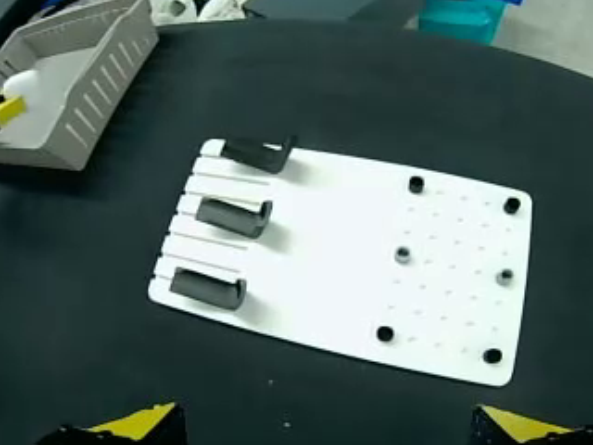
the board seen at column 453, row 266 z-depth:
28.6 cm
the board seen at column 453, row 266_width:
15.8 cm
